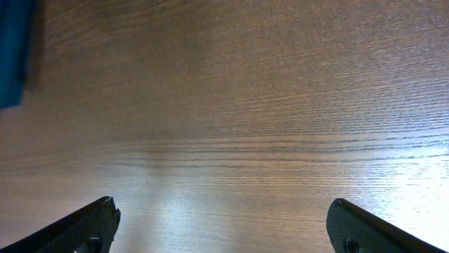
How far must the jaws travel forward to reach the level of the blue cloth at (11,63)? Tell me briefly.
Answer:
Approximately 24.5 cm.
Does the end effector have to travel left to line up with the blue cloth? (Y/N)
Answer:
Y
